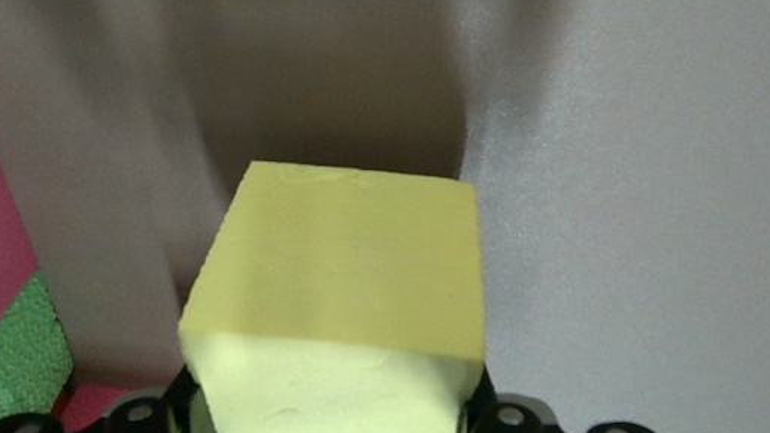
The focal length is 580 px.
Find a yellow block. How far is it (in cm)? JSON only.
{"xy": [335, 335], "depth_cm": 11.4}
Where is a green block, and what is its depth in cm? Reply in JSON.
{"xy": [17, 375], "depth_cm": 20.7}
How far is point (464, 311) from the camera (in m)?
0.121
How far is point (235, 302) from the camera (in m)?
0.119
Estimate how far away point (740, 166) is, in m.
0.164
